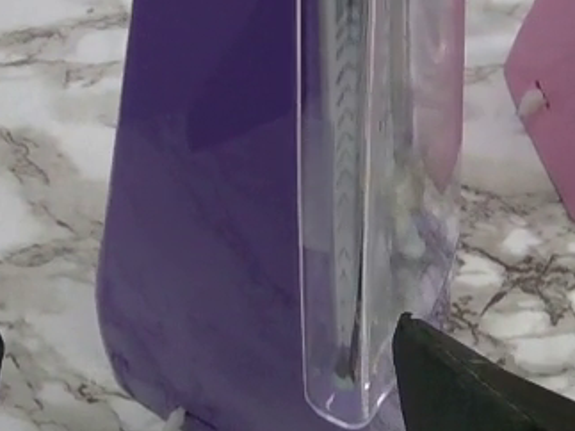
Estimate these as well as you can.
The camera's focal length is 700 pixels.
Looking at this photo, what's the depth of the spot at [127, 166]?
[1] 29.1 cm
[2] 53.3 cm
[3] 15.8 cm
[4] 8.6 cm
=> [3]
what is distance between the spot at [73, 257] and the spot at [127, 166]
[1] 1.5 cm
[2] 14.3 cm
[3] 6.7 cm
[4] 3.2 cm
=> [2]
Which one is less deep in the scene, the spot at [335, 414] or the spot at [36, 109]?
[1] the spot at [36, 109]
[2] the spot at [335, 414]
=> [2]
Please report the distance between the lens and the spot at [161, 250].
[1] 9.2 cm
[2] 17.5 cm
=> [2]
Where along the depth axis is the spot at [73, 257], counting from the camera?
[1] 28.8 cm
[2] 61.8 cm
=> [1]
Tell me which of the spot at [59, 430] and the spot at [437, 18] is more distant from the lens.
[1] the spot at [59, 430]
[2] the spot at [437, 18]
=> [1]
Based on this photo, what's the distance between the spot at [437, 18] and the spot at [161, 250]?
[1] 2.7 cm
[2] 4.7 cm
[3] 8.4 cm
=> [3]
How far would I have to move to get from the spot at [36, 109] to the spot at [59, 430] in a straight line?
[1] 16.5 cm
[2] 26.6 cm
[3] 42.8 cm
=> [1]
